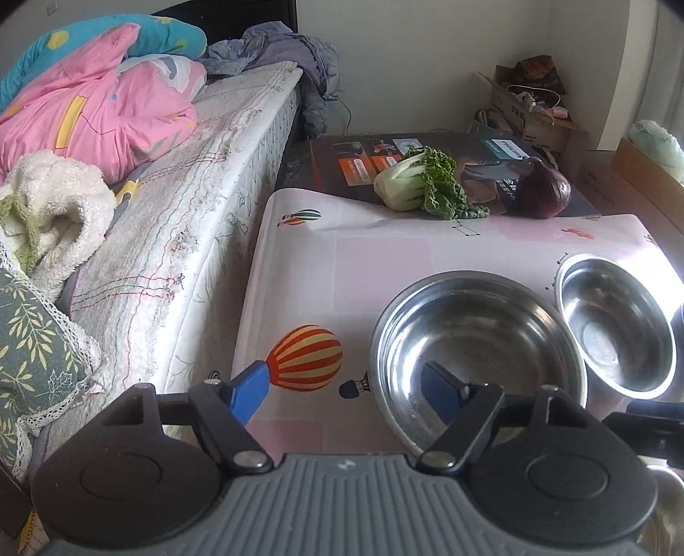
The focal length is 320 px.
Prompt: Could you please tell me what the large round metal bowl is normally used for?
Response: It is normally used for holding, mixing or washing food.

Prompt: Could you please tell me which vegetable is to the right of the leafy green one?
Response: A dark purple onion is to the right of the leafy green vegetable.

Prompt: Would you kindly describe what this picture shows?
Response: A black two-jawed gripper is in front of a pale pink surface with metal bowls, a leafy green vegetable and a dark purple onion, beside a bed piled with bedding.

Prompt: depth of point <610, 317>
A rough figure will do.
Response: It's roughly 0.25 m from the lens.

